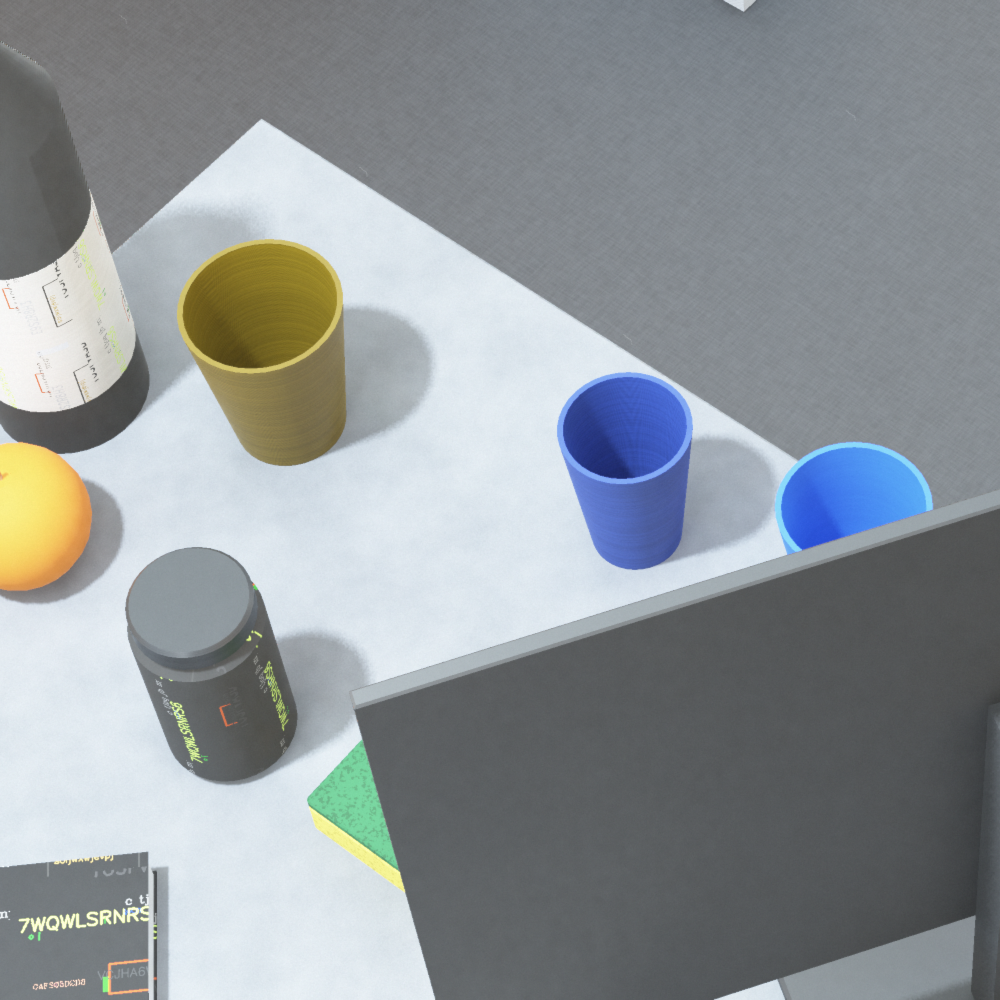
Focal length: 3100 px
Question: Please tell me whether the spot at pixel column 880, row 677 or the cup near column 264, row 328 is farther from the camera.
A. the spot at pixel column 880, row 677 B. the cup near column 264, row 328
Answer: B

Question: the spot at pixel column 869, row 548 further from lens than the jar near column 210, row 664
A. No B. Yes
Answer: A

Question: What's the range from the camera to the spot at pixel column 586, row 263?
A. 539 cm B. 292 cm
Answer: B

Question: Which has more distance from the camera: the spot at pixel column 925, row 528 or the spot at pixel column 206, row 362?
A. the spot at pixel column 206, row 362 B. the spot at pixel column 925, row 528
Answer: A

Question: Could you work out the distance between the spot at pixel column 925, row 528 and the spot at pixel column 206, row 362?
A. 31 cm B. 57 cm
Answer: B

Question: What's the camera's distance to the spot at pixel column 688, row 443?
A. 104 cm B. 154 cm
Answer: B

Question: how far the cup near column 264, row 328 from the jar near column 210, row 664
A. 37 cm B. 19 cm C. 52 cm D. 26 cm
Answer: D

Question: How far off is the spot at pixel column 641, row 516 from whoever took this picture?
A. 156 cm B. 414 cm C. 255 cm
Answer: A

